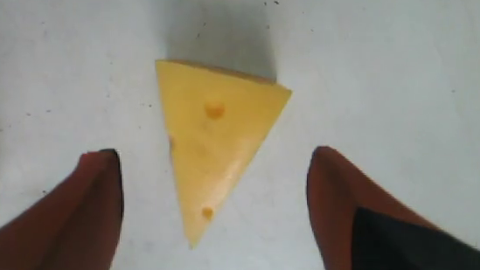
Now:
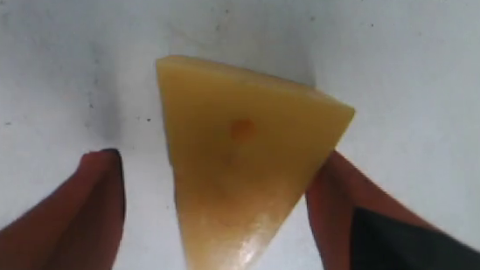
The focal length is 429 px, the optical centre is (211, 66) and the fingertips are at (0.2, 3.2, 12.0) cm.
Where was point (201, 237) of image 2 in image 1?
[188, 182]
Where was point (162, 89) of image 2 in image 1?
[159, 83]
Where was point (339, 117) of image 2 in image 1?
[280, 97]
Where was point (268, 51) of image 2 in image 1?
[236, 52]
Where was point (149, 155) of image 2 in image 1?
[151, 132]
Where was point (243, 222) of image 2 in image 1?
[217, 171]
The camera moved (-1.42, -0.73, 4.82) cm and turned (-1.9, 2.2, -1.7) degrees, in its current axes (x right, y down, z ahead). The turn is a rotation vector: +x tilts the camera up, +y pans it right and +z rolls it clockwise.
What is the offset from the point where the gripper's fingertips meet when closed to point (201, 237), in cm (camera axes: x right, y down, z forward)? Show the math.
In image 1: (188, 182)
Lens distortion: small
With the camera's turn undone = (188, 182) rotated by (1.9, -2.2, 1.7) degrees = (168, 166)
Parallax in y = 166 - 237 = -71 px
Pixels from centre = 166 - 66 = 100 px
Depth = (focal length * move down - pixels from centre * move ahead) / parallax = (429 * (-0.73) - 100 * 4.82) / (-71) = (-313.17 - 482) / (-71) = -795.17 / (-71) = 11.2 cm
Right of the camera = (x - centre x) * depth / focal length = (201 - 211) * 11.2 / 429 = -0.3 cm
Down from the camera = (y - centre y) * depth / focal length = (237 - 66) * 11.2 / 429 = 4.5 cm
From the fingertips = (right, down, depth) - fingertips = (-0.3, 4.5, 11.2) - (0.2, 3.2, 12.0) = (-0.5, 1.3, -0.8) cm
Between the fingers? yes
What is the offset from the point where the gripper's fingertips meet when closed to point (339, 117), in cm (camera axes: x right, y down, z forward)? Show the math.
In image 1: (280, 97)
Lens distortion: small
With the camera's turn undone = (280, 97) rotated by (1.9, -2.2, 1.7) degrees = (262, 84)
Parallax in x = 262 - 339 = -77 px
Pixels from centre = 262 - 211 = 51 px
Depth = (focal length * move right - pixels from centre * move ahead) / parallax = (429 * (-1.42) - 51 * 4.82) / (-77) = (-609.18 - 245.82) / (-77) = -855 / (-77) = 11.1 cm
Right of the camera = (x - centre x) * depth / focal length = (339 - 211) * 11.1 / 429 = 3.3 cm
Down from the camera = (y - centre y) * depth / focal length = (117 - 66) * 11.1 / 429 = 1.3 cm
From the fingertips = (right, down, depth) - fingertips = (3.3, 1.3, 11.1) - (0.2, 3.2, 12.0) = (3.1, -1.9, -0.9) cm
Between the fingers? no
